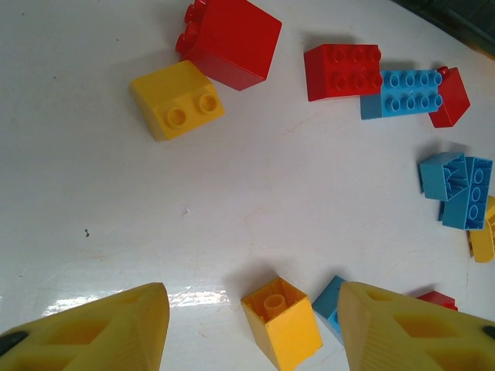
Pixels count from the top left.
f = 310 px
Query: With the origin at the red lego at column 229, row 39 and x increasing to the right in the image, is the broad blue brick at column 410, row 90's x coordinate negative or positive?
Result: positive
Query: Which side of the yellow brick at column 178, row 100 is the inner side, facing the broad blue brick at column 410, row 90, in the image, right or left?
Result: right
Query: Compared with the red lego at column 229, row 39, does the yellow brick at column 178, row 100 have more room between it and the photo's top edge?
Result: yes
